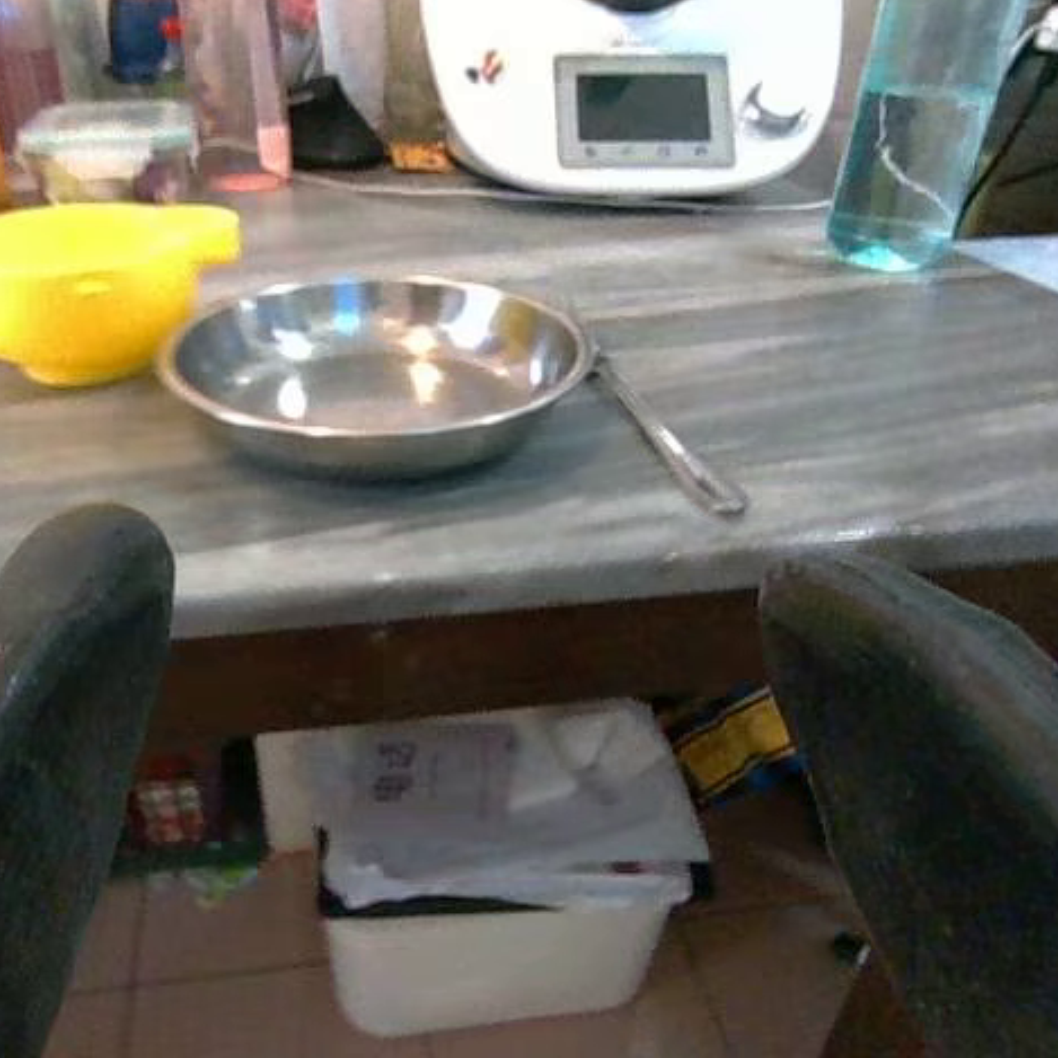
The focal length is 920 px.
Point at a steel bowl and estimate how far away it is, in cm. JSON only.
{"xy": [353, 380], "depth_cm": 37.3}
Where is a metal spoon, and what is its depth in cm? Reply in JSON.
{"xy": [713, 492], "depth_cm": 30.6}
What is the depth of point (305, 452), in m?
0.294
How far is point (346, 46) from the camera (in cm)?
73.7
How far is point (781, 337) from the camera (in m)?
0.432
